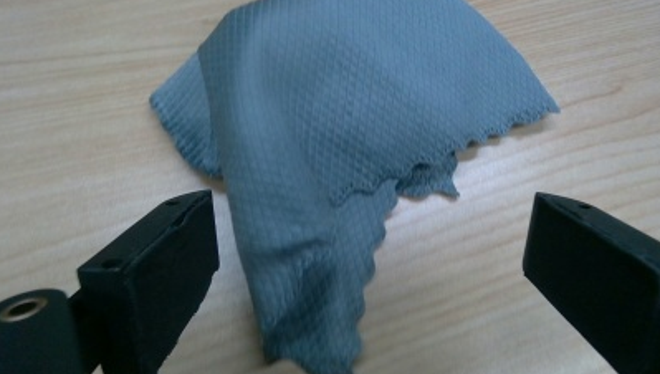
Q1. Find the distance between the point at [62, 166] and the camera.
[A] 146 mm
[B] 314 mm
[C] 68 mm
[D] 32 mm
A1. [A]

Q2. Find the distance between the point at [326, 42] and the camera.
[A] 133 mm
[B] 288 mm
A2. [A]

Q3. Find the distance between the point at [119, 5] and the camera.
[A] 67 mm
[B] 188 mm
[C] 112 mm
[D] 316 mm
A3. [B]

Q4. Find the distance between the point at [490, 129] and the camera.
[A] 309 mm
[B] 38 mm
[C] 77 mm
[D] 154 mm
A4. [D]

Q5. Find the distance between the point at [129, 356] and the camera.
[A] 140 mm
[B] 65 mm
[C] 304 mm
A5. [B]

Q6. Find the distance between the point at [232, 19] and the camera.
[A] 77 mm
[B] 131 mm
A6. [B]

